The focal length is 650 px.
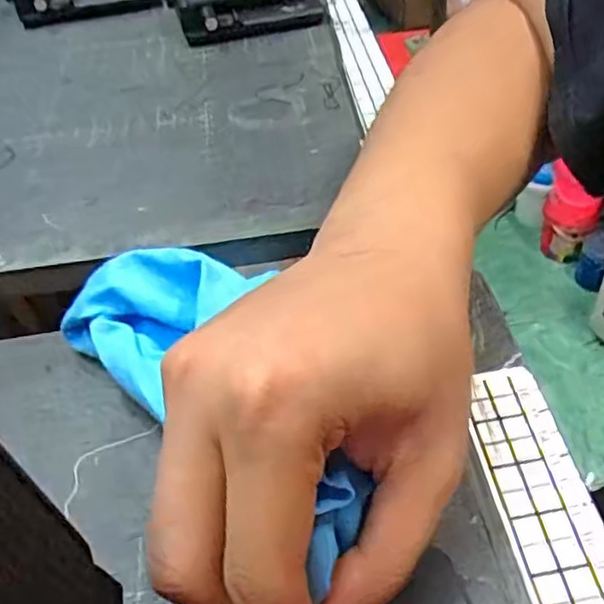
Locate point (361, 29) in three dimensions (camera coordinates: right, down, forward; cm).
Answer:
(4.5, -20.1, 48.6)

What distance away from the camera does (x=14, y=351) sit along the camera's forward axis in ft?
0.956

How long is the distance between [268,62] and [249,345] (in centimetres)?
35.4

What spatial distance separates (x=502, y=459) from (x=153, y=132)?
29.4cm

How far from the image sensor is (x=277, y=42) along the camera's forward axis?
18.96 inches

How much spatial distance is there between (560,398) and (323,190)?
1012 mm

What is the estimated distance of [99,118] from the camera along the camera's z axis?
1.400 feet

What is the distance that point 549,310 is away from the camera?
1344 millimetres

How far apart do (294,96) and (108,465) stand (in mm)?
273

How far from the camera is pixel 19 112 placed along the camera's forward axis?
436mm

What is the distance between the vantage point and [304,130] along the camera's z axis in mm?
400

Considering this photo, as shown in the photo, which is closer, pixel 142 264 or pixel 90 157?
pixel 142 264

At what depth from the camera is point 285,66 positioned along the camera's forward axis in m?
0.459

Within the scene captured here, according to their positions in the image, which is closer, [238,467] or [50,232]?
[238,467]

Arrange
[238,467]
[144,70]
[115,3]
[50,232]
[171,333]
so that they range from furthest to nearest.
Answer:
[115,3]
[144,70]
[50,232]
[171,333]
[238,467]

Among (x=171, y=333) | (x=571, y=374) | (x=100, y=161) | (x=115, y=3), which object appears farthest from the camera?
(x=571, y=374)

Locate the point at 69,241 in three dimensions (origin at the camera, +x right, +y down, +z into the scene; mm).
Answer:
(-115, -29, 337)

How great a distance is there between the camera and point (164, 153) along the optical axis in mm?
393

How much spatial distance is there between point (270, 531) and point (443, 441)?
0.056 m

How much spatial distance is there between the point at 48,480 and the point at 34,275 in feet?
0.408

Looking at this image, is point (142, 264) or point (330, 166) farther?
point (330, 166)

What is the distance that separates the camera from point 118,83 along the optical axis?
458 mm

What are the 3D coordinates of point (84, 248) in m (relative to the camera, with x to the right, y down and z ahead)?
(-0.106, -0.026, 0.331)
